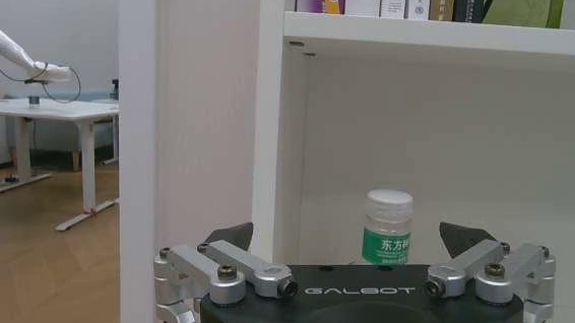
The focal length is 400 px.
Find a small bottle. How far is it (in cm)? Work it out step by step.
Position in the image: (389, 208)
Endpoints: (366, 226), (409, 229)
Span in pixels = √((409 − 366)² + (229 − 226)²) = 43 px
True span ≈ 3.6 cm
Distance from the camera = focal length × true span / span in pixels = 400 × 3.6 / 43 = 33.5 cm
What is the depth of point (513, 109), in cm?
53.1
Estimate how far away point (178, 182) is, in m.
0.57
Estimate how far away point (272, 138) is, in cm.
30.5
